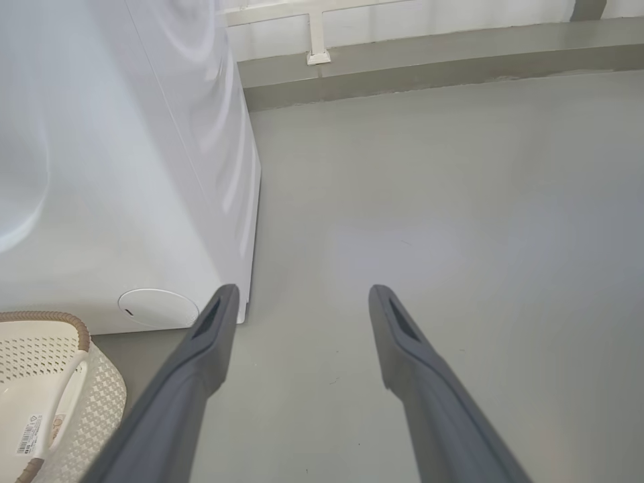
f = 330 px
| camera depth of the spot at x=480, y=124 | 0.80 meters |
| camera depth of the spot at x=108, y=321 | 0.46 meters |
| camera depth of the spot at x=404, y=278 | 0.53 meters |
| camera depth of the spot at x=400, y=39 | 1.05 meters |
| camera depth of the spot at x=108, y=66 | 0.21 meters |
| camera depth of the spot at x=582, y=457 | 0.36 meters |
